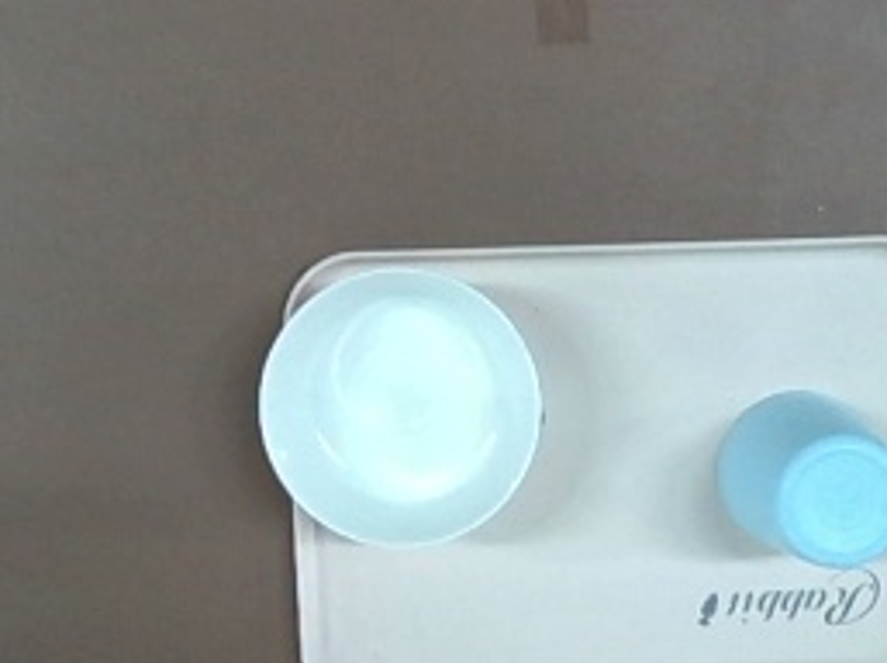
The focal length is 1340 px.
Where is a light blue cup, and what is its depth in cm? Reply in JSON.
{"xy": [809, 485], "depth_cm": 54.0}
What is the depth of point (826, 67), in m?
0.604
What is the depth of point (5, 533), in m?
0.625
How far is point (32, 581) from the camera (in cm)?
62.8
